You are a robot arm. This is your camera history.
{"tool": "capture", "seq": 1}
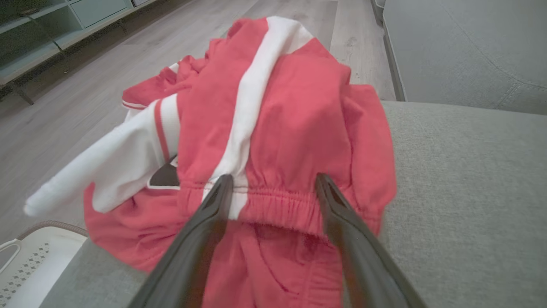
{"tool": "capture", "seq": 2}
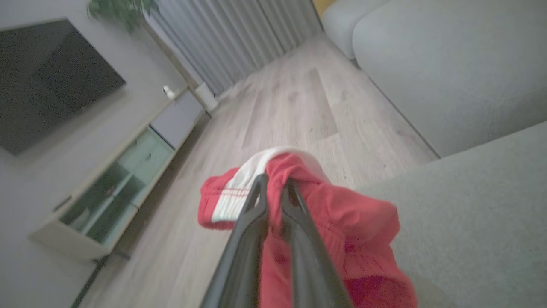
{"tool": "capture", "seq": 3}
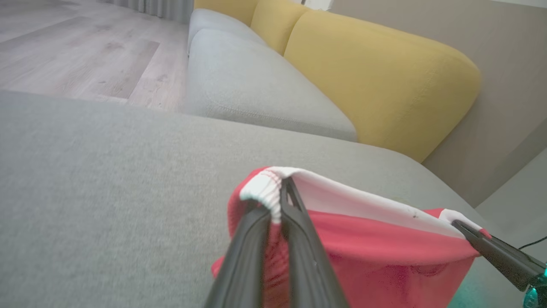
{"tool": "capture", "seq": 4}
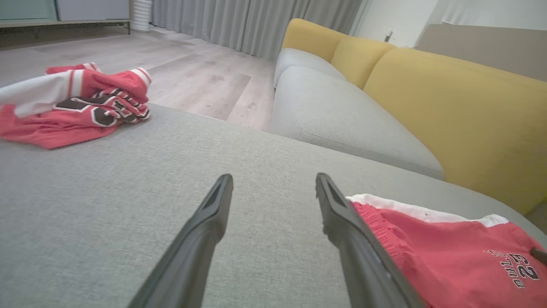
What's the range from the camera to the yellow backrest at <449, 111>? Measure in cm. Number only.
77.8
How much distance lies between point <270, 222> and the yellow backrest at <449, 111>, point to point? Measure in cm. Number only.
90.6
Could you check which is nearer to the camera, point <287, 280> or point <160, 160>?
point <287, 280>
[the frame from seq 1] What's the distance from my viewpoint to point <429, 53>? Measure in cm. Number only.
53.7
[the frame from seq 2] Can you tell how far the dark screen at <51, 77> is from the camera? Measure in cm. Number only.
155.0
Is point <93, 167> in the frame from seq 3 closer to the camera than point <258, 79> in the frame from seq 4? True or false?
true
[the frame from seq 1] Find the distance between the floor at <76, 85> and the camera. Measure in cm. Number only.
125.7
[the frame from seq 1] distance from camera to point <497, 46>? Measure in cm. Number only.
37.1
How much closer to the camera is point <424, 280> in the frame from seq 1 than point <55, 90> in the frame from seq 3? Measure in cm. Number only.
74.9
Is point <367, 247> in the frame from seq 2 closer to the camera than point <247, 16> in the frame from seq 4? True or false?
true
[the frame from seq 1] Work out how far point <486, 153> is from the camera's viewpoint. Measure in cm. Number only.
17.8
